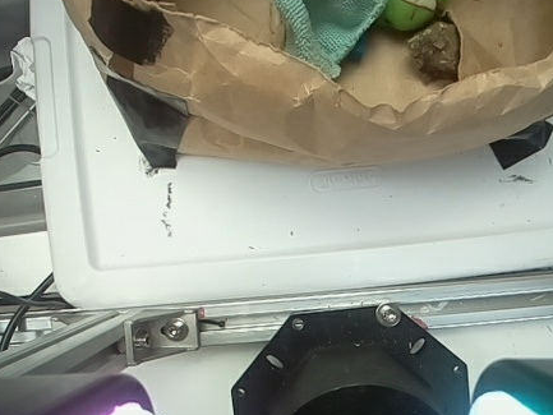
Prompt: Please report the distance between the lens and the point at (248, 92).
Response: 17.4 cm

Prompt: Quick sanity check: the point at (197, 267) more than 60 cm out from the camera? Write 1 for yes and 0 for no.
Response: 0

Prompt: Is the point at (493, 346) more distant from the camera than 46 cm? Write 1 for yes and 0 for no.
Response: 0

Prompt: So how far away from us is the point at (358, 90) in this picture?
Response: 28.5 cm

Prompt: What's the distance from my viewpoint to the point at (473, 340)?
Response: 28.6 cm

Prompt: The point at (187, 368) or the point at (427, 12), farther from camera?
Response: the point at (187, 368)

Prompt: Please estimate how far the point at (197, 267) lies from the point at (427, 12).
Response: 22.5 cm

